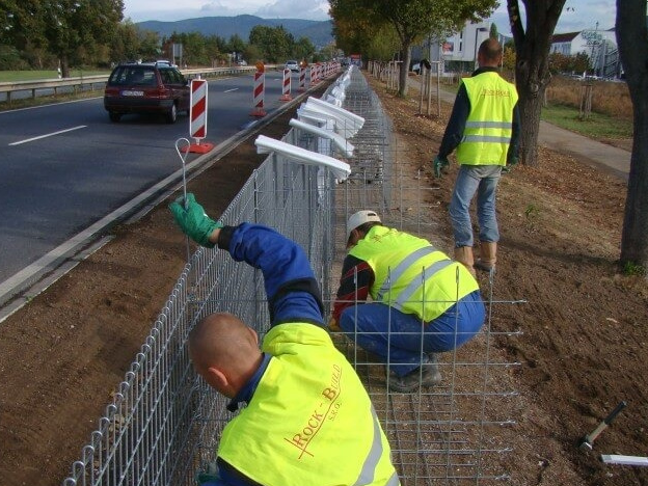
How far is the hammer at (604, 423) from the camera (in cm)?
414.8
